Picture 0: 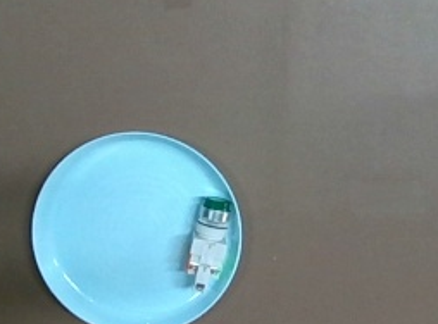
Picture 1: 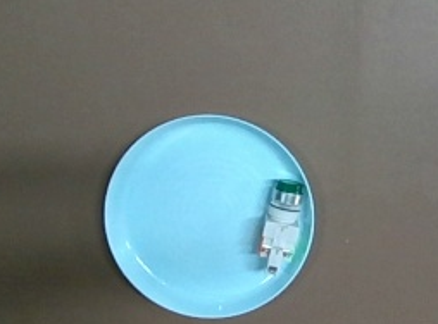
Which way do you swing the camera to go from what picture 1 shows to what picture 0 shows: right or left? right
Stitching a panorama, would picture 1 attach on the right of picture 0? no
